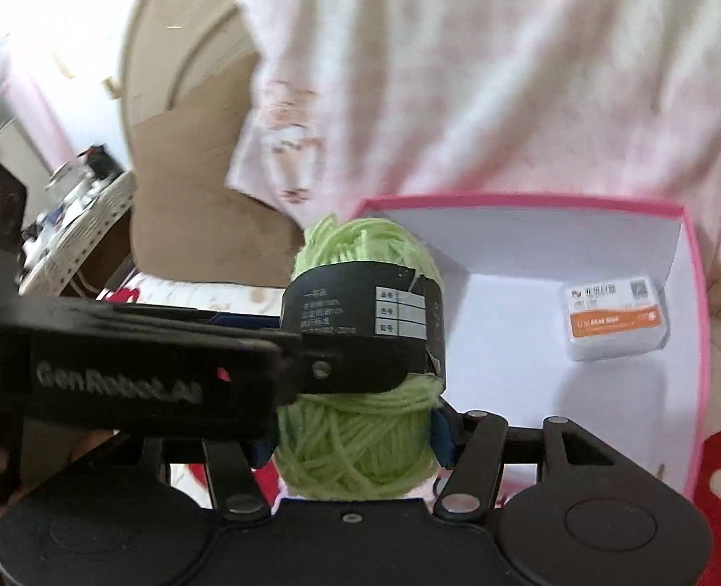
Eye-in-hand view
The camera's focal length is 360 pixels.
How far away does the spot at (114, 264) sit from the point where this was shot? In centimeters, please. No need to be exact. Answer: 126 cm, roughly.
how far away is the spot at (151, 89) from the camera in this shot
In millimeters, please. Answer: 619 mm.
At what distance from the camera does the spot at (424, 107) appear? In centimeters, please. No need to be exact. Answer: It's roughly 28 cm from the lens.
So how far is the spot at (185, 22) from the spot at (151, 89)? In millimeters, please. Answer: 232 mm
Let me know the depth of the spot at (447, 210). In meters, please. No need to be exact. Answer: About 0.30 m.
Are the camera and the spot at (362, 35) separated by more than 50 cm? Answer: no
